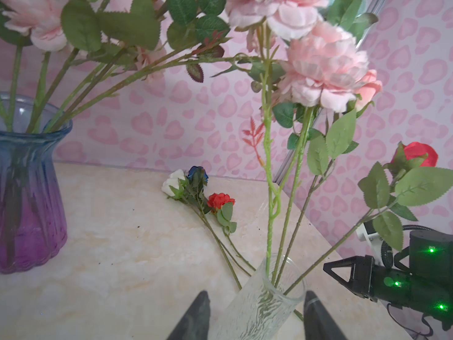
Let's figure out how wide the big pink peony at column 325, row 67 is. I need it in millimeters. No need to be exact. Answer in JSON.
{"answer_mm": 64}
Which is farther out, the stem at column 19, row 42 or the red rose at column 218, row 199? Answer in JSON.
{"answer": "red rose"}
